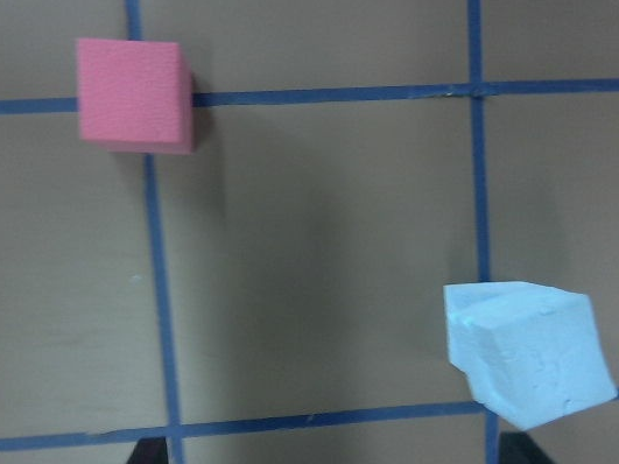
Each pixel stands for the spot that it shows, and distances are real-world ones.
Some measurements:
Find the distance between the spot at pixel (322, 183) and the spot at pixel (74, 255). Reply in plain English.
distance from the spot at pixel (322, 183) to the spot at pixel (74, 255) is roughly 185 millimetres
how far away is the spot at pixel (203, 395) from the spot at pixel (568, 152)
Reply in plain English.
Measured in 3D, the distance from the spot at pixel (568, 152) to the spot at pixel (203, 395) is 327 millimetres.
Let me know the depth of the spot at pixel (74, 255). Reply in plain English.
In camera coordinates, the spot at pixel (74, 255) has a depth of 379 millimetres.
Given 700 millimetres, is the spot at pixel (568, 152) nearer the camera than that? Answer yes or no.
Yes.
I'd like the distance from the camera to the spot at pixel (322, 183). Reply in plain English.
The depth of the spot at pixel (322, 183) is 397 millimetres.
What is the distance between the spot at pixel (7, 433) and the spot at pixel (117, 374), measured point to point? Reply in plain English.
The 3D distance between the spot at pixel (7, 433) and the spot at pixel (117, 374) comes to 89 millimetres.
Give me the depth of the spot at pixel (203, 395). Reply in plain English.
From the viewpoint of this photo, the spot at pixel (203, 395) is 391 millimetres away.
